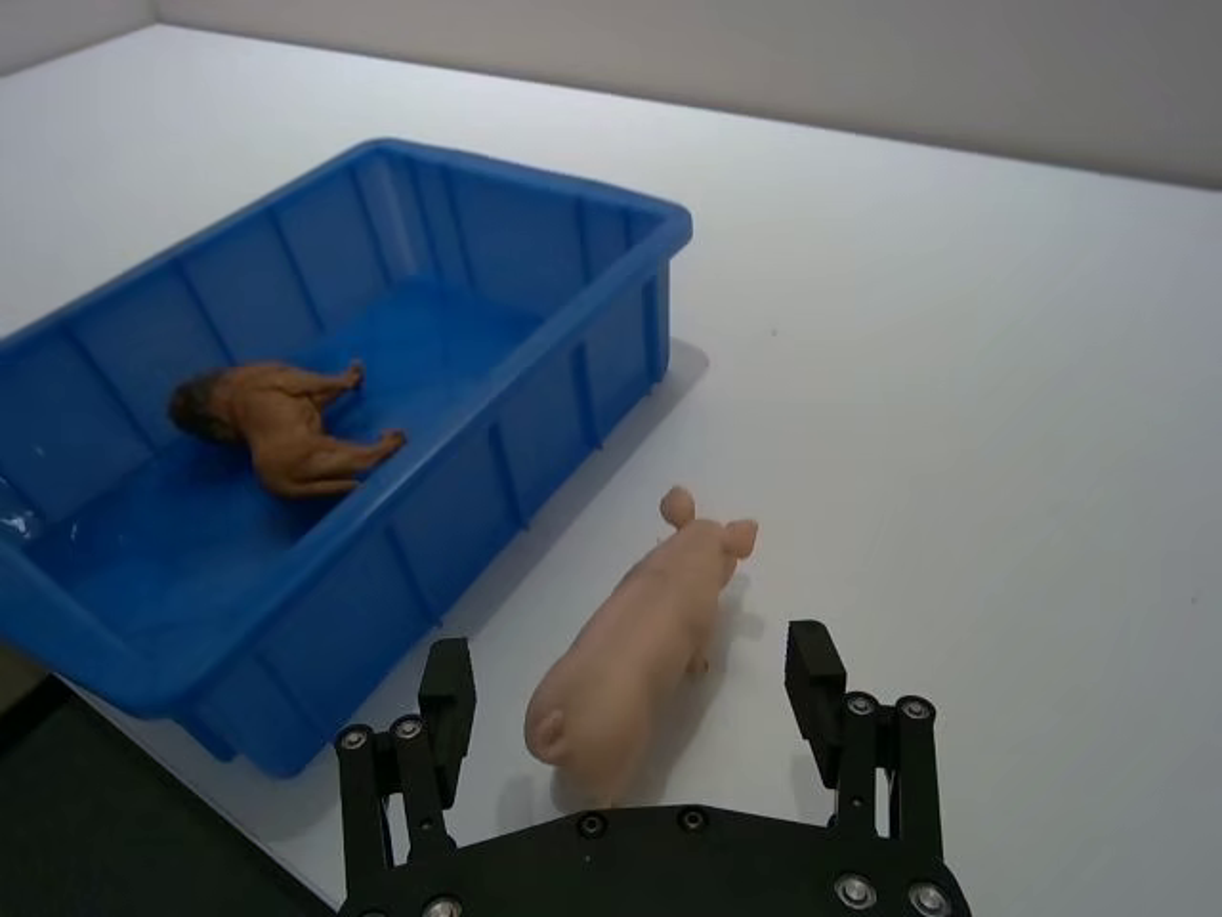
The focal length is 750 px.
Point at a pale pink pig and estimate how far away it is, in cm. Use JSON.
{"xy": [640, 640], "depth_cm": 19.1}
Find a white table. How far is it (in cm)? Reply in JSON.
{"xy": [955, 383], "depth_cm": 31.5}
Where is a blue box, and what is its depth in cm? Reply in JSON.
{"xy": [543, 182], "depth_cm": 31.7}
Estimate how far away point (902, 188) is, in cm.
43.4
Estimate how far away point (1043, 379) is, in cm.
31.2
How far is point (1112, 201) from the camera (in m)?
0.401
